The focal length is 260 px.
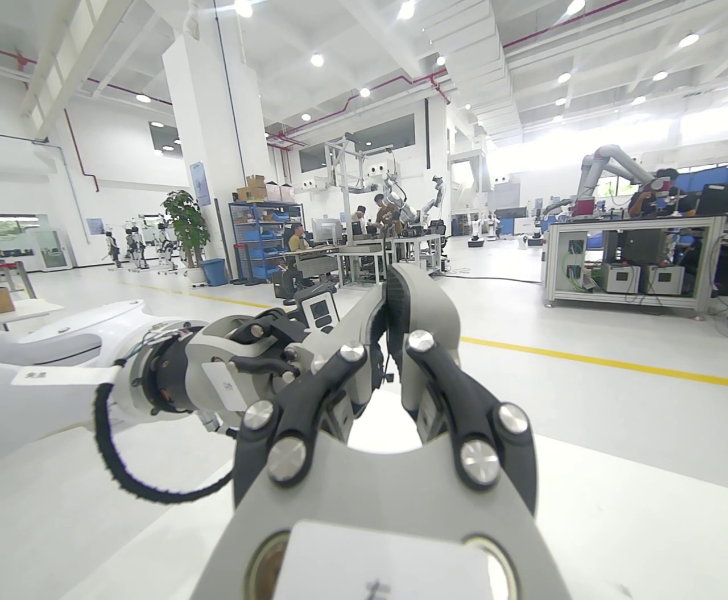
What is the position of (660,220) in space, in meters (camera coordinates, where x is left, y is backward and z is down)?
(-2.392, -2.206, -0.529)

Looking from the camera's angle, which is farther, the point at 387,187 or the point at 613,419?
the point at 387,187

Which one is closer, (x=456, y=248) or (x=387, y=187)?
(x=387, y=187)

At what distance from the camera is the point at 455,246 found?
263.18 inches

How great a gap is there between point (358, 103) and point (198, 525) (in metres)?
7.900

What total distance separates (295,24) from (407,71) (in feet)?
7.053

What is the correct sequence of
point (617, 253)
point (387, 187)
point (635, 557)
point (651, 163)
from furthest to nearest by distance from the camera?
point (651, 163) → point (387, 187) → point (617, 253) → point (635, 557)

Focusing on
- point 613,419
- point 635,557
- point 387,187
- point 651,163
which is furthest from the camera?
point 651,163

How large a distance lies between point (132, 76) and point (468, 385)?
8510 millimetres

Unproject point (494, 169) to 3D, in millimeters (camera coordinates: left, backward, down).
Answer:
(-3010, -6996, -3088)

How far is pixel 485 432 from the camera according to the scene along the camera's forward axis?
64mm

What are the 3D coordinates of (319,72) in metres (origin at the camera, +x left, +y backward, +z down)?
(1.412, -5.400, -4.452)

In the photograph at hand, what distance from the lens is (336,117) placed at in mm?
6816

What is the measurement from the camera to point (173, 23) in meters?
3.621

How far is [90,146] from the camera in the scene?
5644mm

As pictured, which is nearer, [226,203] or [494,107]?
[226,203]

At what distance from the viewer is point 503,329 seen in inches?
90.04

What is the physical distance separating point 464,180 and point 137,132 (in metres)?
8.242

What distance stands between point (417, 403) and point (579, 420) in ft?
5.398

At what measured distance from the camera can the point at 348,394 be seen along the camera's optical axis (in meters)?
0.083

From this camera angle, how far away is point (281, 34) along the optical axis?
4.451 m

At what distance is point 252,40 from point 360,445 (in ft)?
21.867

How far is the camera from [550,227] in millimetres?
2707
